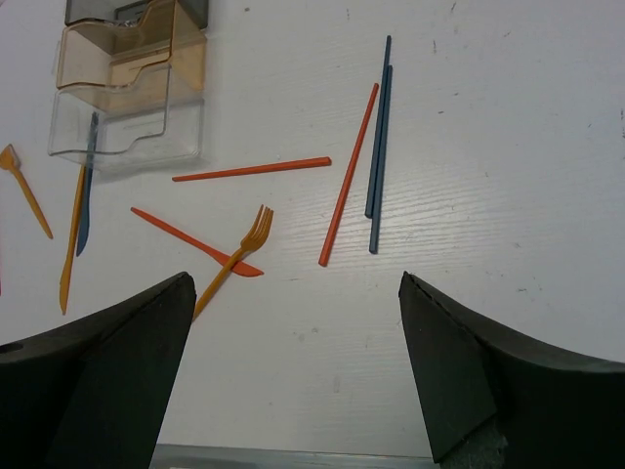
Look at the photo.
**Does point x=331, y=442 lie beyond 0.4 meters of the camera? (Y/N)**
N

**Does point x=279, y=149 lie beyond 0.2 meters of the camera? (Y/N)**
Y

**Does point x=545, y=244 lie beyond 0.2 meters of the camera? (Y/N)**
Y

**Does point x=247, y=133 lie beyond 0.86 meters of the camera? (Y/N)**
N

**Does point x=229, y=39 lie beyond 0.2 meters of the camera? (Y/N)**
Y

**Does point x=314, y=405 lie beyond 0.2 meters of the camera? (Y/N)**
Y

